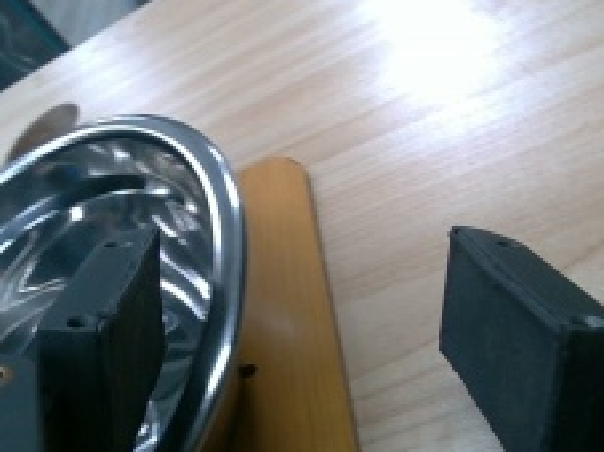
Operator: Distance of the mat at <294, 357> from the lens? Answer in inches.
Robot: 5.5
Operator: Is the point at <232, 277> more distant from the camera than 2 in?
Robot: Yes
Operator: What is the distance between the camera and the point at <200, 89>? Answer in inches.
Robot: 9.6
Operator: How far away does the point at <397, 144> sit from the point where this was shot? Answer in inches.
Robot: 6.8
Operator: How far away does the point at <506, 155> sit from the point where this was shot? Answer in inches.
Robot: 6.0
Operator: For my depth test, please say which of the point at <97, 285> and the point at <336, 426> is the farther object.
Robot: point at <336, 426>
